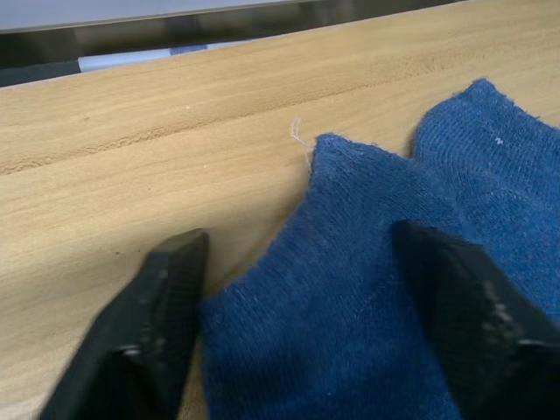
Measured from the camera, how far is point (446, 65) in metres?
0.15

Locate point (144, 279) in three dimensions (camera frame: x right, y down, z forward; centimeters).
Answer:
(-2.6, 1.4, 6.7)

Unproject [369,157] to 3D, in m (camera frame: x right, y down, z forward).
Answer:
(0.027, -0.015, 0.101)

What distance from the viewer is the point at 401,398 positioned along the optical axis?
0.08m

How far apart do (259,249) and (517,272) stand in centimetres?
7.5

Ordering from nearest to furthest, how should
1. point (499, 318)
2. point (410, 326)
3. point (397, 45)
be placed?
point (499, 318) < point (410, 326) < point (397, 45)

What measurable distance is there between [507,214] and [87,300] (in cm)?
12.8

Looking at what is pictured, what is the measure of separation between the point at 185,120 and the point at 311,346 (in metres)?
0.08

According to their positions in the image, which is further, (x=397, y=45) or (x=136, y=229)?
(x=397, y=45)

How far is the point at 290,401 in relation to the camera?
0.07m

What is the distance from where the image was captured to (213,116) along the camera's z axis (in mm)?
119

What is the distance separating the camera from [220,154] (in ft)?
0.37

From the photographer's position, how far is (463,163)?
12.1 centimetres

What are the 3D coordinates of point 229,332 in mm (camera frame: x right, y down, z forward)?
(-11, 28, 78)

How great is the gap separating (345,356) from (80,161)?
9.5 cm

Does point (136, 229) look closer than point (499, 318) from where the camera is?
No

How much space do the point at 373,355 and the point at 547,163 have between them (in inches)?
4.03

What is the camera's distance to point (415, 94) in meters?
0.14

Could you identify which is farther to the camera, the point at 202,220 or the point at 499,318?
the point at 202,220

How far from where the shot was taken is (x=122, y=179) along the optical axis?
105 millimetres

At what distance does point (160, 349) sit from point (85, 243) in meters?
0.05

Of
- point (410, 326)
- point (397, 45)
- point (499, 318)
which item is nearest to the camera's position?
point (499, 318)

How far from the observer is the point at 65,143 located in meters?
0.11
